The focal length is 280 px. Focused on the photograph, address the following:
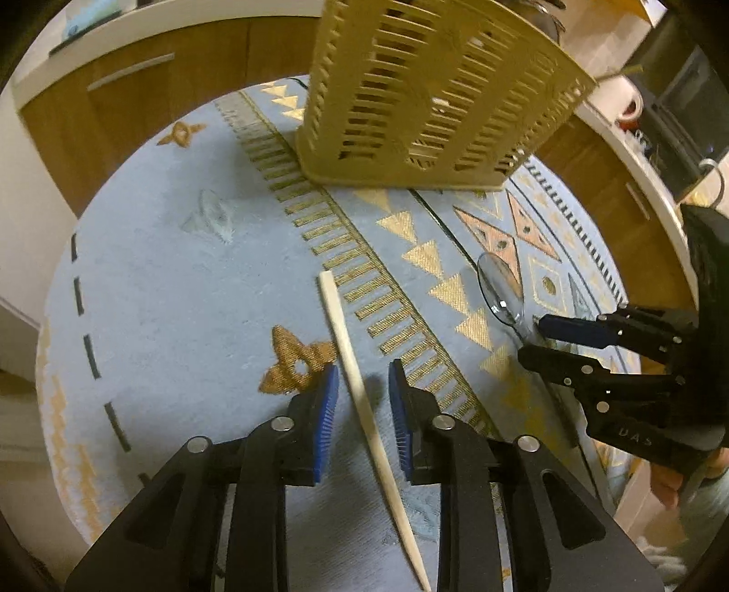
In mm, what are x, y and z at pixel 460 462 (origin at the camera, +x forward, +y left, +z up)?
(63, -26, -43)

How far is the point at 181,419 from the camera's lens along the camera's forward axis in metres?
0.103

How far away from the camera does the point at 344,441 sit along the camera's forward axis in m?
0.121

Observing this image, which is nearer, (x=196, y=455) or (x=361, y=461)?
(x=196, y=455)

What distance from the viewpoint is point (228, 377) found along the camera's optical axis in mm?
117

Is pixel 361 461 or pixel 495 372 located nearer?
pixel 361 461

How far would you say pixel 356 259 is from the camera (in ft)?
0.514

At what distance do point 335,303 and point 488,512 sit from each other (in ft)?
0.381

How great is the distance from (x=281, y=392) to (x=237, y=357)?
2.7 centimetres

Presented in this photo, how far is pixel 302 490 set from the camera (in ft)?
0.350

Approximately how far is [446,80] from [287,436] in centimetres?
17.0

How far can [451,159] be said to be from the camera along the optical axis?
6.68 inches

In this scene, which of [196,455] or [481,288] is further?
[481,288]

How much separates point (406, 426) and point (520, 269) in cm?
16.9

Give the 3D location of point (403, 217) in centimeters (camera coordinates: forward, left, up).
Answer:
(17.8, -2.6, 5.6)

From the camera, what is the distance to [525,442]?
66mm

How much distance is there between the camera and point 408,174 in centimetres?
17.7

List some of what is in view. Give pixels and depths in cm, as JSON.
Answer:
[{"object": "pale stick", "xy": [359, 387], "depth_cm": 13.1}]
